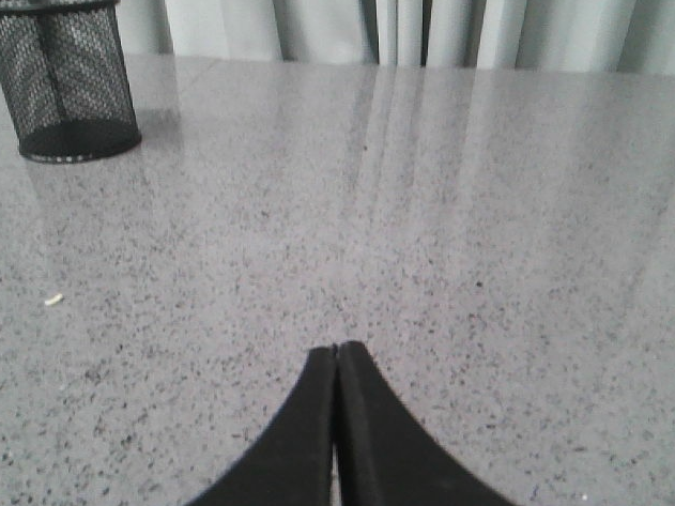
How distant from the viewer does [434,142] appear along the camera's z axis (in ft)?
1.318

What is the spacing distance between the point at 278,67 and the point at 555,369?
478 millimetres

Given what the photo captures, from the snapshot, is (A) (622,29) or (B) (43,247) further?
(A) (622,29)

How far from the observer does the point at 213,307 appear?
0.230m

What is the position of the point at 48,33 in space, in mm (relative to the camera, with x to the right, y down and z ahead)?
(-170, -129, 309)

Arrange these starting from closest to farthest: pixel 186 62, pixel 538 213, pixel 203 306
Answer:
1. pixel 203 306
2. pixel 538 213
3. pixel 186 62

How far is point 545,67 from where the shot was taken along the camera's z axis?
25.01 inches

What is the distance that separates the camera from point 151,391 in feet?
0.624

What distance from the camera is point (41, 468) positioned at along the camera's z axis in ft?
0.538

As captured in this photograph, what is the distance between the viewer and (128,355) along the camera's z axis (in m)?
0.205

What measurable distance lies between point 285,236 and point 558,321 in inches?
5.50

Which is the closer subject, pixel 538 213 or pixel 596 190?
pixel 538 213

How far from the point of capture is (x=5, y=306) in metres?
0.228

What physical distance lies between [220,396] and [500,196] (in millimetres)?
216

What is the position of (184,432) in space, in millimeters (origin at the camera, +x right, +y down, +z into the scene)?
(-50, 59, 176)

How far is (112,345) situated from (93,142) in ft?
0.646

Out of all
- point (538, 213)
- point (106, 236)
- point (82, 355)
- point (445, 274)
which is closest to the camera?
point (82, 355)

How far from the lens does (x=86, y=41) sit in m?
0.323

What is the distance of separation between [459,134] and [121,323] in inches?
11.82

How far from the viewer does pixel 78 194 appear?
317 millimetres

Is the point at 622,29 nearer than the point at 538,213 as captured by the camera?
No

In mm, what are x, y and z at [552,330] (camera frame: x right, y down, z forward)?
(91, 32, 222)

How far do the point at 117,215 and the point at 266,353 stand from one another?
0.144m
